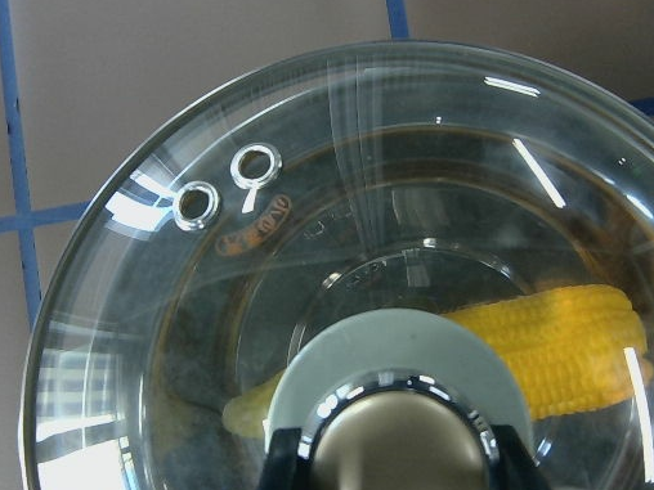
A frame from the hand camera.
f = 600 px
- Where in the image do you see the corn, and how far from the camera (in cm)? It may not be in the frame, in which case answer 'unknown'.
- (563, 331), 22 cm
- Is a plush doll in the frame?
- Nope
